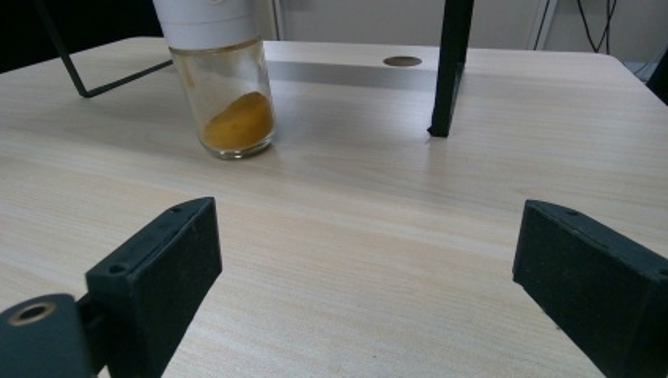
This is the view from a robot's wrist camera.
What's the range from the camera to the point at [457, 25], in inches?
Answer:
9.1 inches.
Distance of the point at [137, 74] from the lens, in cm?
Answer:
47.4 centimetres.
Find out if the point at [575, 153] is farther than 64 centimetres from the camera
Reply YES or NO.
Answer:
NO.
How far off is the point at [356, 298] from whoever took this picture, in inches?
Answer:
6.5 inches.
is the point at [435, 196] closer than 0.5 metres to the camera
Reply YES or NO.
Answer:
YES.
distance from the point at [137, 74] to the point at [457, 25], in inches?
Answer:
17.1 inches.
